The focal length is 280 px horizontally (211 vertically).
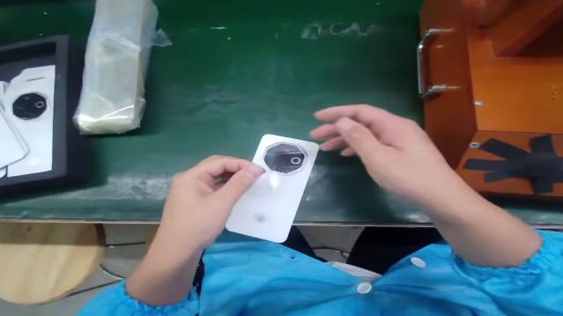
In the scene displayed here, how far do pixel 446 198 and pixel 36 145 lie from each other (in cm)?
46.7

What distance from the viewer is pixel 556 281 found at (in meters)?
0.211

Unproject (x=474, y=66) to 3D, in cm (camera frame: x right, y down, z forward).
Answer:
(17.6, -11.1, 27.7)

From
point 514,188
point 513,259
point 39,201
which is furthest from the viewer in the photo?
point 39,201

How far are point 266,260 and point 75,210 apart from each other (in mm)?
285

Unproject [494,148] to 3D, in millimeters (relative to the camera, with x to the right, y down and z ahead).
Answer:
(187, -11, 263)

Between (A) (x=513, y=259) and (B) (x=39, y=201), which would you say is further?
(B) (x=39, y=201)

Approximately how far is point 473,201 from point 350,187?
14.6cm

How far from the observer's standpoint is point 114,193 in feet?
1.145

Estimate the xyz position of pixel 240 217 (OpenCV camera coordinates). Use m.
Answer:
(-0.049, 0.095, 0.328)

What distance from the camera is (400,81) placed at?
38.9 cm

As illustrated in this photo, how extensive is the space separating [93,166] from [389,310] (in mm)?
421

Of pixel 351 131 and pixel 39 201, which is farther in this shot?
pixel 39 201

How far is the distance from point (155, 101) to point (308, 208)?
29.2cm

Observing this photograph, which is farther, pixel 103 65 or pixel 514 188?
pixel 103 65

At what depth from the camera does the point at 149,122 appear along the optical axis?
38.4cm

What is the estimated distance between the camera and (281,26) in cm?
44.4

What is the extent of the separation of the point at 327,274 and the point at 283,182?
0.182 meters

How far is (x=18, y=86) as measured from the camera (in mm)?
378

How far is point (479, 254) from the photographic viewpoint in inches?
9.13

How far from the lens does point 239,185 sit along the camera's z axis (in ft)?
0.860

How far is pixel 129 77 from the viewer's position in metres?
0.365

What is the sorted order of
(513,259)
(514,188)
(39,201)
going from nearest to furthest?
(513,259), (514,188), (39,201)
